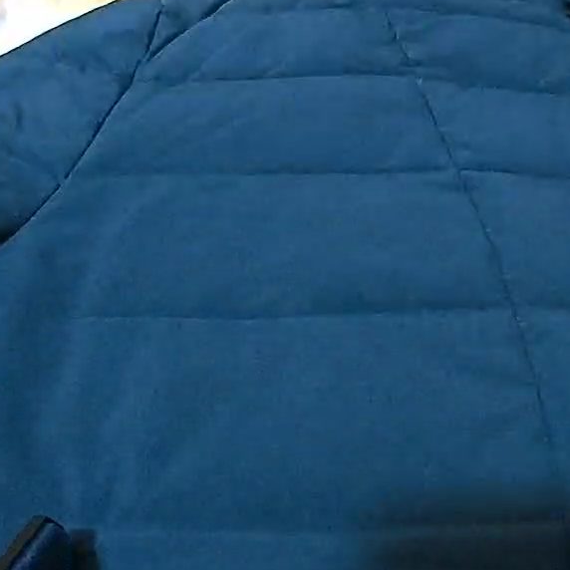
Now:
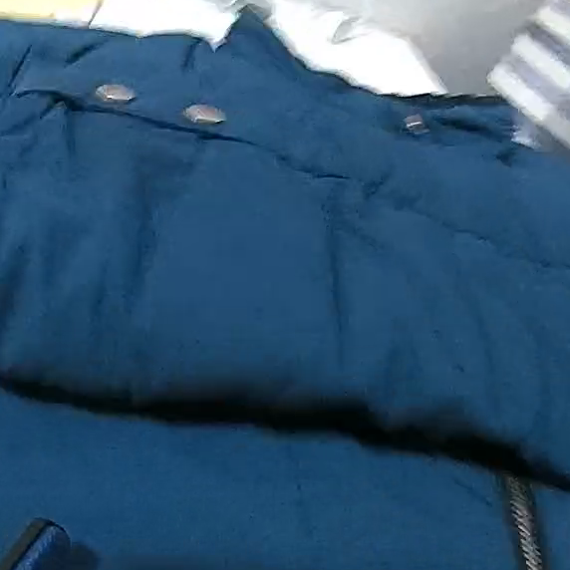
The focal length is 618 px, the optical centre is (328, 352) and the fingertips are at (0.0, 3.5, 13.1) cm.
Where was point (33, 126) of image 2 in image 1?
[176, 81]
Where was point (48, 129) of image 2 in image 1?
[192, 80]
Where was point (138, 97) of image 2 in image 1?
[285, 29]
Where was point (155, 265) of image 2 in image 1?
[321, 191]
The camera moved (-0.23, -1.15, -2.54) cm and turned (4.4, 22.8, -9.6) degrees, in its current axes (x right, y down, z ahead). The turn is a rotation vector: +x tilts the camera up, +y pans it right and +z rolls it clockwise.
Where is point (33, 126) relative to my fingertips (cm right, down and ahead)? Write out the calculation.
Match in image 1: (176, 81)
Lens distortion: too large to triangulate
Estimated depth ≈ 18.2 cm
Right of the camera ≈ -10.0 cm
Down from the camera ≈ -7.7 cm
Offset = (right, down, depth) - fingertips = (-10.0, -7.7, 18.2) - (0.0, 3.5, 13.1) = (-10.0, -11.2, 5.1) cm
If I closed now, would that point be between the fingertips? no
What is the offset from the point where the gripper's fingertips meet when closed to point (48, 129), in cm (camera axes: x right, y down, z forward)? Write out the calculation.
Match in image 1: (192, 80)
Lens distortion: too large to triangulate
Estimated depth ≈ 18.1 cm
Right of the camera ≈ -9.4 cm
Down from the camera ≈ -7.4 cm
Offset = (right, down, depth) - fingertips = (-9.4, -7.4, 18.1) - (0.0, 3.5, 13.1) = (-9.4, -10.9, 5.0) cm
If I closed now, would that point be between the fingertips? no
